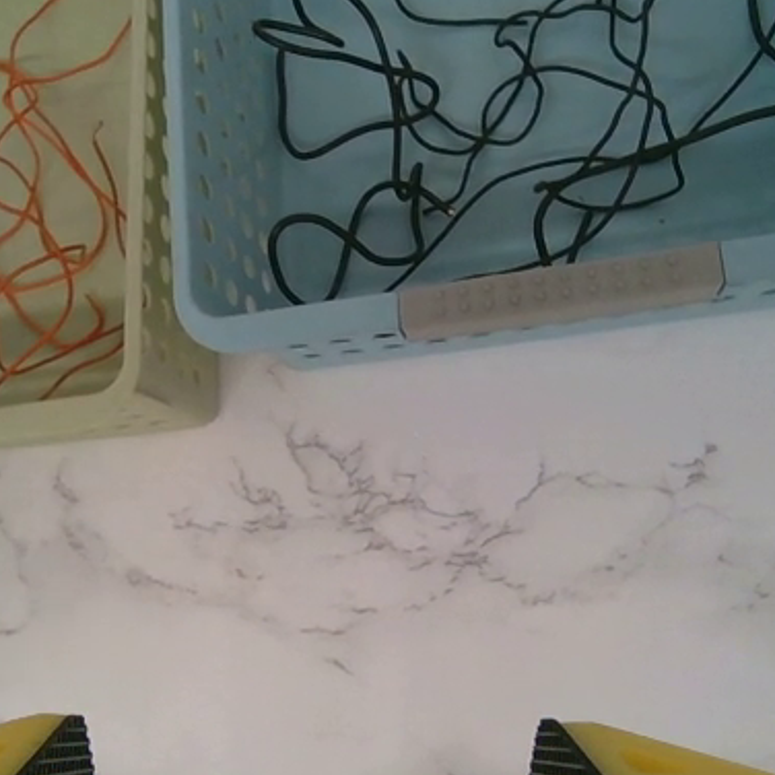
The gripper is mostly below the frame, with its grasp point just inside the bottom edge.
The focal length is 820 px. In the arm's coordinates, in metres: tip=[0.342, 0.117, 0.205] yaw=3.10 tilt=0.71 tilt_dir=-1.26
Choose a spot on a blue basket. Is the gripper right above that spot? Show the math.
Blue basket: at (722, 248)
Going straight down, the gripper lands at: (480, 663)
Gap right in the picture ≈ 0.071 m
Gap up in the picture ≈ 0.102 m
Picture right, in the arm's axes = (cos(yaw), sin(yaw)) = (cos(3.10), sin(3.10)) = (-0.999, 0.042)
Picture up, in the arm's axes = (-sin(yaw), cos(yaw)) = (-0.042, -0.999)
Move = gap right × picture right + gap up × picture up = 0.071 × (-0.999, 0.042) + 0.102 × (-0.042, -0.999) = (-0.075, -0.099) m
Target = tip + move = (0.342, 0.117) + (-0.075, -0.099) = (0.267, 0.018) m
Distance to move = √((-0.075)² + (-0.099)²) = 0.124 m
Lined up (within 0.02 m)? 0.124 ≥ 0.02, so no
